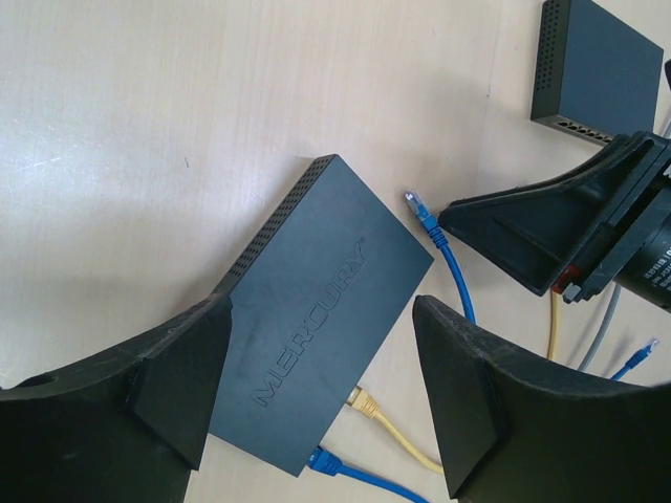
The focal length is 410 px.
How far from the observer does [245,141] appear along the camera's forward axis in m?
0.225

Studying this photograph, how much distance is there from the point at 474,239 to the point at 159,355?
0.219 meters

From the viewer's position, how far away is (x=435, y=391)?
122mm

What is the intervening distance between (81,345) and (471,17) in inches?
12.97

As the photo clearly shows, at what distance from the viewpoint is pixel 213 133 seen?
0.217m

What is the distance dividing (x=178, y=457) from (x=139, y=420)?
0.085 feet

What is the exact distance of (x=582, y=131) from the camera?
363mm

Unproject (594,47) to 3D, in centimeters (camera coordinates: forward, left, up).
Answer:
(33.8, -21.4, 17.5)

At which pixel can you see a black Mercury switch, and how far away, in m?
(315,314), 0.229 m

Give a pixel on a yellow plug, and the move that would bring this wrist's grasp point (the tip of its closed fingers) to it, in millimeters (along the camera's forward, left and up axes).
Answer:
[364,399], offset (112, -22, -75)

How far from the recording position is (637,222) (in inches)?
8.28

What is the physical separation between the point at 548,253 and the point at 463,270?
0.275 ft

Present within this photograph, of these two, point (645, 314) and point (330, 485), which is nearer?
point (330, 485)

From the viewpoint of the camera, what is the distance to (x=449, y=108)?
0.977 feet

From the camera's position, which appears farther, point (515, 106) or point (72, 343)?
point (515, 106)

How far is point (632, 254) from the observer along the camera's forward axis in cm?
21.4

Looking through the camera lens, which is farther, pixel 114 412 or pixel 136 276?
pixel 136 276

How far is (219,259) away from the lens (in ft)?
0.736

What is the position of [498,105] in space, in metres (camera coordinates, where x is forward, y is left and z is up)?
(0.324, -0.127, 0.121)

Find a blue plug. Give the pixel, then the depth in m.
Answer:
(321, 459), 0.250 m
